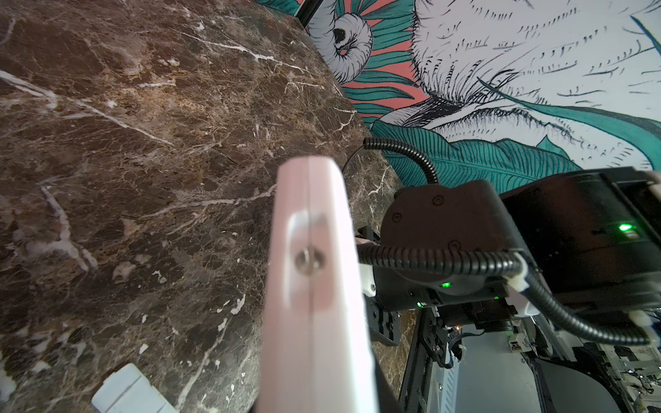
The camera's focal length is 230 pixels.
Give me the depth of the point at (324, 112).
0.535 meters
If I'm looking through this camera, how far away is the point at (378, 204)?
0.523 meters
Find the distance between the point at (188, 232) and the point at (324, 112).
0.396 meters
